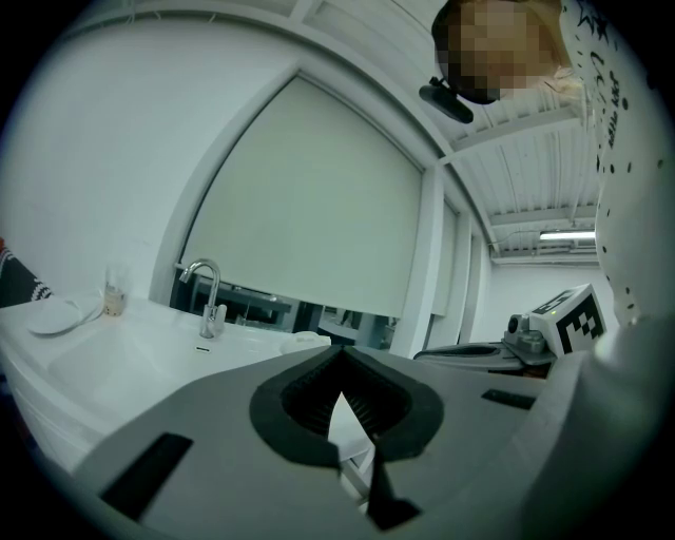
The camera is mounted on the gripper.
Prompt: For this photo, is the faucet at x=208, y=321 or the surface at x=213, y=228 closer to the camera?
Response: The faucet at x=208, y=321

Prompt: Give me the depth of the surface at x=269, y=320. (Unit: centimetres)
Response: 121.4cm

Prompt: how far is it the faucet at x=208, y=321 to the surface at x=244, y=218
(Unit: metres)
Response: 0.478m

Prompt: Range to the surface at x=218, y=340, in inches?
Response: 16.7in

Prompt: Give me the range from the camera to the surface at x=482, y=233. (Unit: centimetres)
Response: 210.8cm

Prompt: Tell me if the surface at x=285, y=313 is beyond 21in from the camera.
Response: Yes

